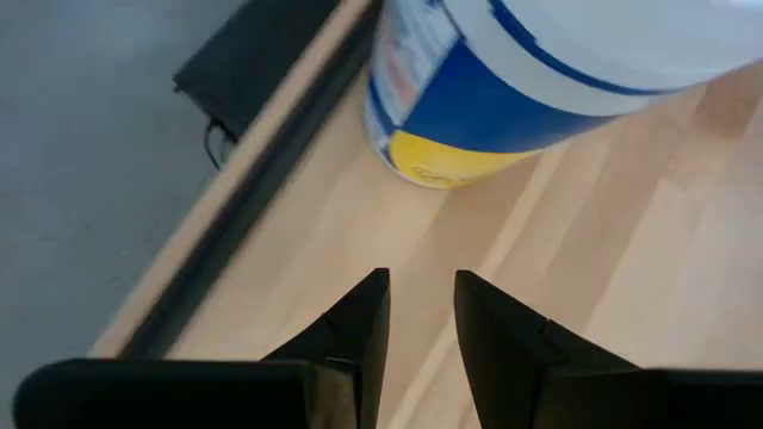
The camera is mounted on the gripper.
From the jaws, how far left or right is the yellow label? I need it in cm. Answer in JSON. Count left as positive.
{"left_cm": -2.0}
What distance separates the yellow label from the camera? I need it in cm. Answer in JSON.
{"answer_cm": 20.8}
